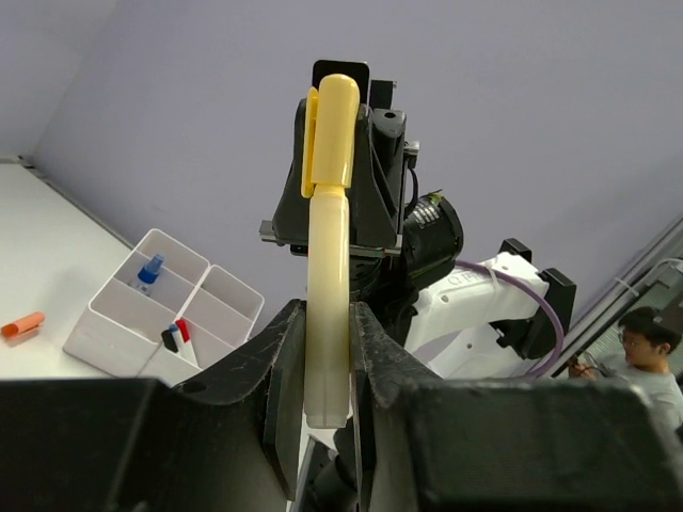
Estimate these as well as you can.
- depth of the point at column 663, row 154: 27.9 inches
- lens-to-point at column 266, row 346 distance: 3.9 inches
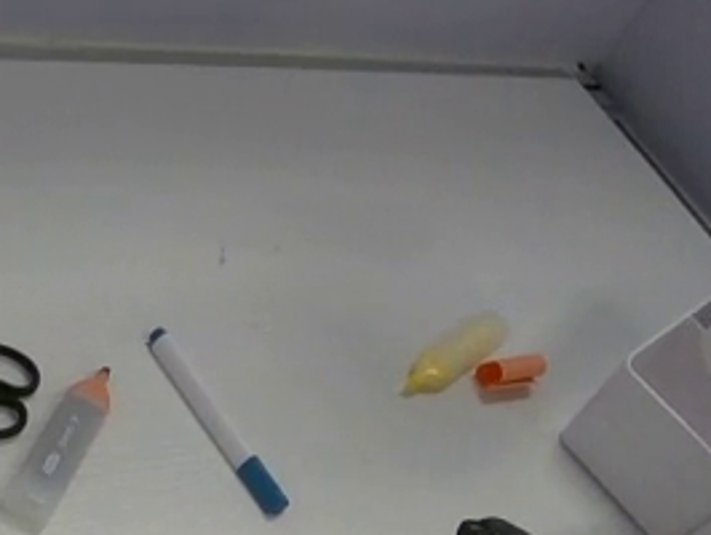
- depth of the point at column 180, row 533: 19.0 inches
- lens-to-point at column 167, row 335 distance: 22.1 inches
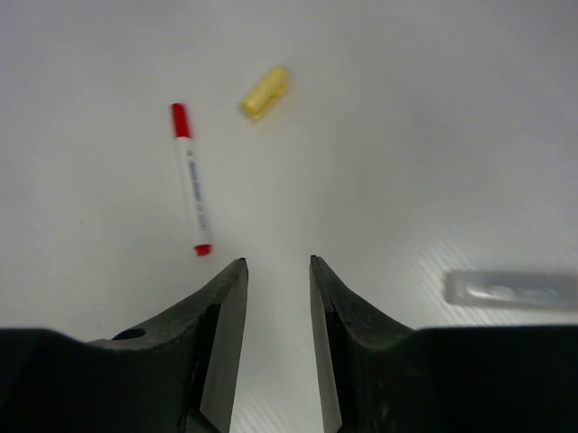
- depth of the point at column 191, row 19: 12.0 inches
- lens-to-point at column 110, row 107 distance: 11.8 inches
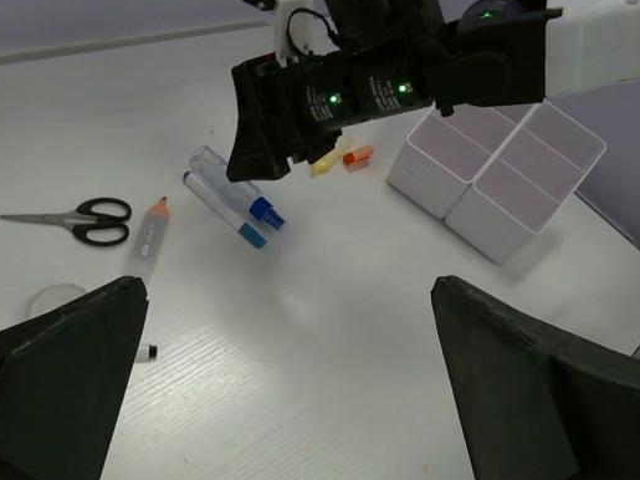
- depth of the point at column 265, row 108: 15.6 inches
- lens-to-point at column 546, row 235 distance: 26.2 inches
